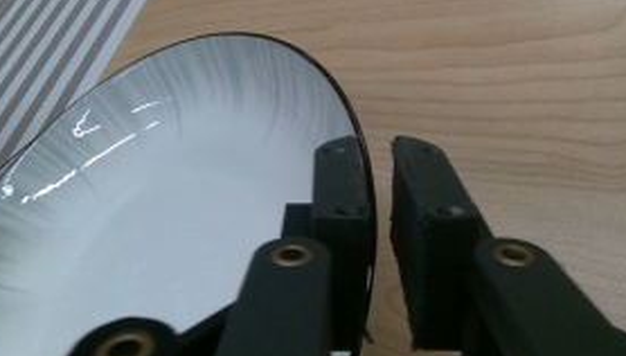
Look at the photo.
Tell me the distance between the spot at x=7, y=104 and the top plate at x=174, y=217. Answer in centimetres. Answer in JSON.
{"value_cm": 20.3}
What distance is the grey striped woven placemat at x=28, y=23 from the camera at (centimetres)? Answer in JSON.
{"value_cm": 37.0}
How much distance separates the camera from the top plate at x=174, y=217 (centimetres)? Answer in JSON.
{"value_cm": 19.0}
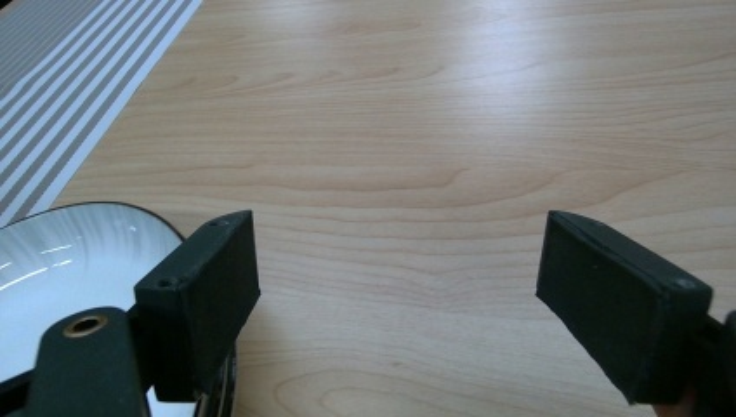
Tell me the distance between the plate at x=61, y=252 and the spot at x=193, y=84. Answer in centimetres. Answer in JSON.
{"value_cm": 18.1}
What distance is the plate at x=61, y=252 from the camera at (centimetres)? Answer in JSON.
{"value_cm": 19.0}
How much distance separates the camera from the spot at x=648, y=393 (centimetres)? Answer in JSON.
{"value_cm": 6.5}
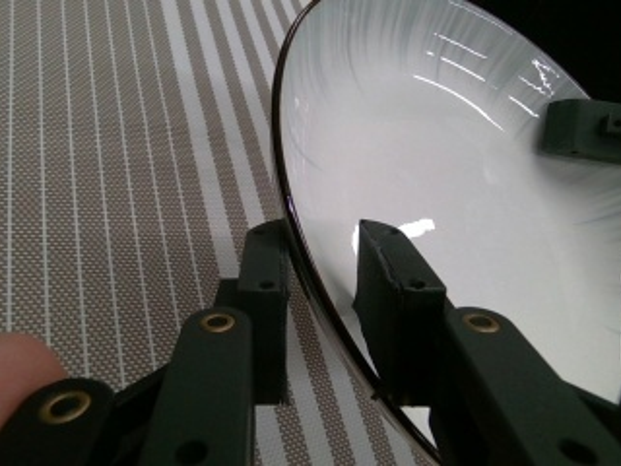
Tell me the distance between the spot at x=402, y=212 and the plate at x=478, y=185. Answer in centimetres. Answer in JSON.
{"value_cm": 4.5}
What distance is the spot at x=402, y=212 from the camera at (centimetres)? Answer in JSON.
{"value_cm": 16.7}
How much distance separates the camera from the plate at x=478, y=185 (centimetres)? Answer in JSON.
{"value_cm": 18.8}
